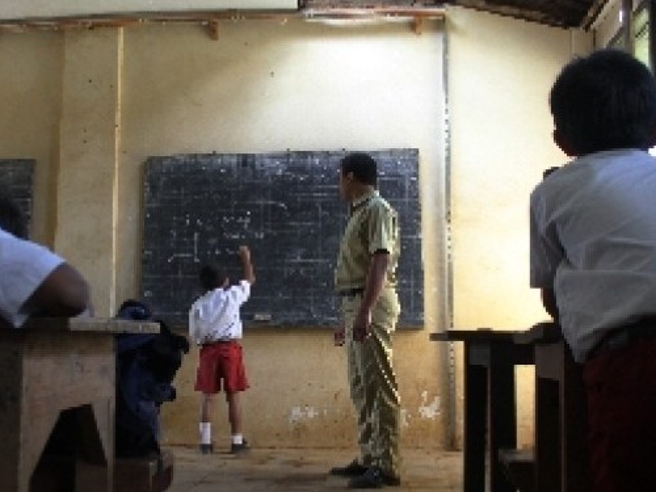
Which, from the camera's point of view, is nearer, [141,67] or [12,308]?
[12,308]

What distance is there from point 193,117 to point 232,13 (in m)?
0.80

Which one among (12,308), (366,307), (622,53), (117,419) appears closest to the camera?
(12,308)

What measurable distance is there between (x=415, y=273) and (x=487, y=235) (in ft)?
1.85

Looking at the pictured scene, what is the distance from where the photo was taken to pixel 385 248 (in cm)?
402

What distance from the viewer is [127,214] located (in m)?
6.41

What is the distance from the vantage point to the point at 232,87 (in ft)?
21.4

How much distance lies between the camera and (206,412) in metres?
5.70

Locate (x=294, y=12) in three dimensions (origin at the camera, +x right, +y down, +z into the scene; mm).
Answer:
(-244, -1695, 6496)

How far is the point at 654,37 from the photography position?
4858 mm

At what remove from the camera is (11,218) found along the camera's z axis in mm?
1963

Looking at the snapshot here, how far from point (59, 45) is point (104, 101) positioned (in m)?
0.61

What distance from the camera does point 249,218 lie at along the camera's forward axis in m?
6.28

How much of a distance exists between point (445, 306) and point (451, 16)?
2.07m

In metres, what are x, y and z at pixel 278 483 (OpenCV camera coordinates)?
(-0.23, 1.12, 4.22)

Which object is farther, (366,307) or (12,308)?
(366,307)

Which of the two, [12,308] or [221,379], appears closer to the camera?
[12,308]

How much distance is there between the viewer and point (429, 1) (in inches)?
253

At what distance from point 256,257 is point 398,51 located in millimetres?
1807

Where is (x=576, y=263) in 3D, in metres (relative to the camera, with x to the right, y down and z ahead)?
(0.44, 0.03, 1.65)

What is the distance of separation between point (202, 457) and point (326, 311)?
1.38m

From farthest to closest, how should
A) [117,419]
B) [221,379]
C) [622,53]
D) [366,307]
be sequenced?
[221,379], [366,307], [117,419], [622,53]

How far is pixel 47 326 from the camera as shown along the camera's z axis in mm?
1441
